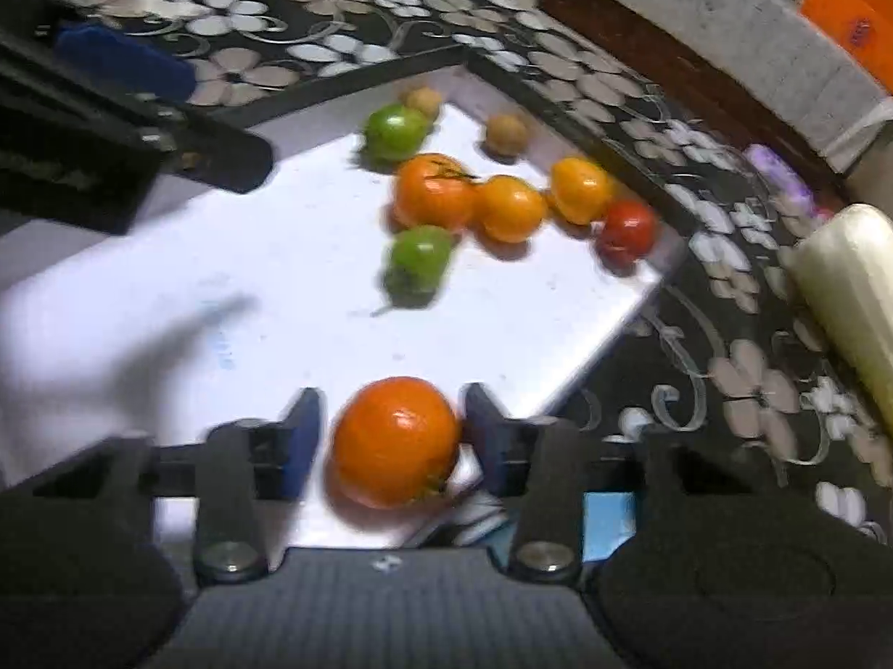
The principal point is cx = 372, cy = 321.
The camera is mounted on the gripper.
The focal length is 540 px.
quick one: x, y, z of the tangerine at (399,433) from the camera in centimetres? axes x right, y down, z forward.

[0.2, 4.1, 12.9]

